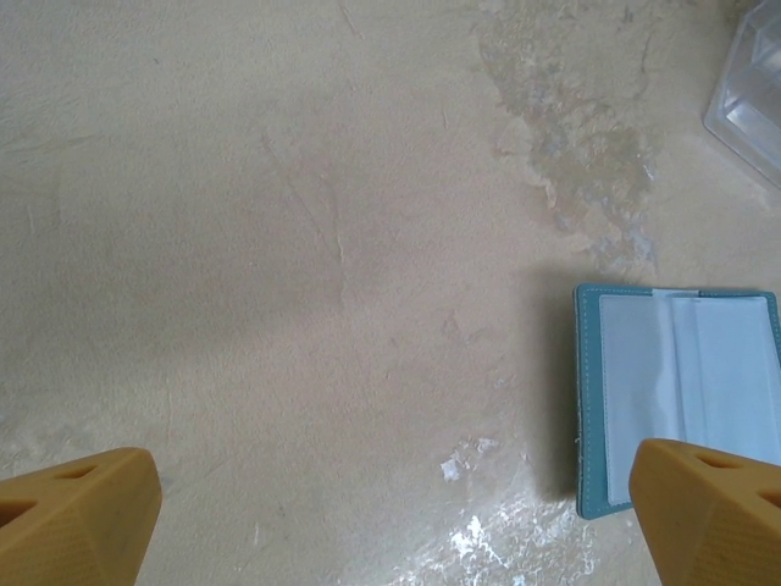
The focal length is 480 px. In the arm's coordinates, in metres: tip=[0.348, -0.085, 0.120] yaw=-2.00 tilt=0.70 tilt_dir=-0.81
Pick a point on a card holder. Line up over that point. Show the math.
Card holder: at (677, 391)
Spot straight below the gripper: (311, 419)
Gap right in the picture: about 0.188 m
Gap up in the picture: about 0.010 m
Picture right, in the arm's axes = (cos(yaw), sin(yaw)) = (cos(-2.00), sin(-2.00)) = (-0.416, -0.909)
Picture up, in the arm's axes = (-sin(yaw), cos(yaw)) = (0.909, -0.416)
Move = gap right * picture right + gap up * picture up = 0.188 * (-0.416, -0.909) + 0.010 * (0.909, -0.416) = (-0.069, -0.175) m
Target = tip + move = (0.348, -0.085) + (-0.069, -0.175) = (0.279, -0.260) m
Distance to move = sqrt((-0.069)^2 + (-0.175)^2) = 0.188 m
Lined up already (within 0.02 m)? 0.188 >= 0.02, so no
